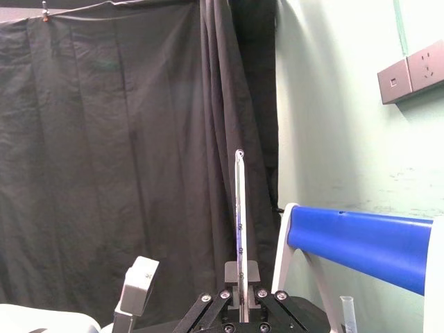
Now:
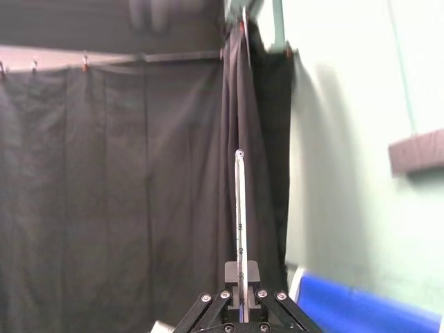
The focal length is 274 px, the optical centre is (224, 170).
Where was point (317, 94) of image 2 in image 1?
[302, 29]
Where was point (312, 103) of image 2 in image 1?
[297, 40]
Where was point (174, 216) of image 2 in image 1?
[163, 172]
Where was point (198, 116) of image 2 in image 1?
[177, 65]
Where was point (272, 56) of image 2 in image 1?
out of view
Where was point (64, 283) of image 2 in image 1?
[60, 247]
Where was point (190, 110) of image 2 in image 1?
[168, 59]
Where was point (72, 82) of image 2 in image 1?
[34, 37]
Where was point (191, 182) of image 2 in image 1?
[176, 136]
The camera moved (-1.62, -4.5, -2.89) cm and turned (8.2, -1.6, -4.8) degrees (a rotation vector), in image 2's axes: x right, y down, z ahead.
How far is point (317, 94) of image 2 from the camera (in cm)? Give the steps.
In image 1: (302, 29)
Lens distortion: small
Without the rotation = (302, 29) rotated by (-8.2, 1.6, 4.8) degrees = (315, 81)
Shift in y = 81 − 94 = -13 px
Pixels from centre = 81 − 170 = -89 px
Depth = (focal length × move down − pixels from centre × move ahead) / shift = (274 × (-4.5) − (-89) × (-2.89)) / (-13) = (-1233 − 257.21) / (-13) = -1490.21 / (-13) = 114.6 cm
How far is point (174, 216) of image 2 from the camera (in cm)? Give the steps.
In image 1: (163, 172)
Lens distortion: small
Without the rotation = (163, 172) rotated by (-8.2, 1.6, 4.8) degrees = (169, 207)
Shift in y = 207 − 216 = -9 px, too small to triangulate
Estimated depth ≈ 119.8 cm
